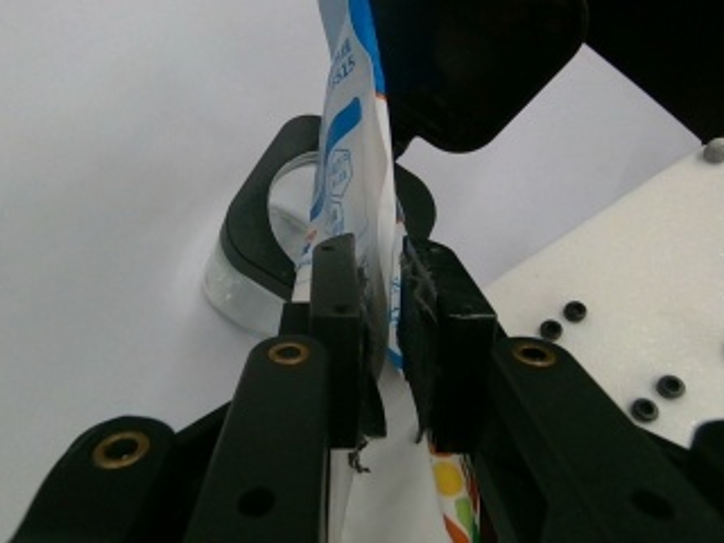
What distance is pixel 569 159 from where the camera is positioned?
381 mm

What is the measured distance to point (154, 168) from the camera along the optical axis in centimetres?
24.9

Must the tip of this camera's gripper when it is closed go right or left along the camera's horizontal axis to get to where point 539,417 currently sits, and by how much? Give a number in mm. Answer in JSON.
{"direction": "right", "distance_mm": 19}

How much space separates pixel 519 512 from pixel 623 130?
0.431 metres

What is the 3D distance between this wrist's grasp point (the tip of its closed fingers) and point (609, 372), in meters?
0.057

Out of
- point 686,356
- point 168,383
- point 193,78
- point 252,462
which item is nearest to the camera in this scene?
point 252,462

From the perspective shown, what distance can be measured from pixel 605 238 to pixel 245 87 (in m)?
0.234

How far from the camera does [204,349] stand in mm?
230

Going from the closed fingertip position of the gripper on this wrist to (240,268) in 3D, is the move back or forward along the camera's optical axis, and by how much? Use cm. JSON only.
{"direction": "forward", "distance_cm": 6.3}

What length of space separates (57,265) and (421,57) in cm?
18.1

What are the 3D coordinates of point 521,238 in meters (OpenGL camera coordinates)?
(0.106, 0.022, -0.335)

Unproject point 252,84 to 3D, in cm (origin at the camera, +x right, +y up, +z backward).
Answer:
(-6.6, 11.2, -29.0)

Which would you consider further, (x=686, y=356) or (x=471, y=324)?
(x=686, y=356)

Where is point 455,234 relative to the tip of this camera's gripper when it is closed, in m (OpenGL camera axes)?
(0.056, 0.026, -0.202)

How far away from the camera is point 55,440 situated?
0.637 feet

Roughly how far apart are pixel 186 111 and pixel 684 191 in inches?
9.39

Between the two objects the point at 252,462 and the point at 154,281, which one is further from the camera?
the point at 154,281

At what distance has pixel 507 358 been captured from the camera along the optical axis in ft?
0.239

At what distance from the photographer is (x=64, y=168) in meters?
0.231

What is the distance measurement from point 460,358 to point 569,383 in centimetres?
1.6

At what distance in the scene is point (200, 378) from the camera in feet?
0.739

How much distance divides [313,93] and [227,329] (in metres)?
0.159

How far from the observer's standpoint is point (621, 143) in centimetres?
41.3

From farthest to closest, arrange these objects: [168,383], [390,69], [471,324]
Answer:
[168,383] > [390,69] > [471,324]

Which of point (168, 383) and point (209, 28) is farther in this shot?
point (209, 28)

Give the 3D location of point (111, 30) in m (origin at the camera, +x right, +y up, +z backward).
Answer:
(-0.141, 0.135, -0.266)

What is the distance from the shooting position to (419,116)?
0.650 feet
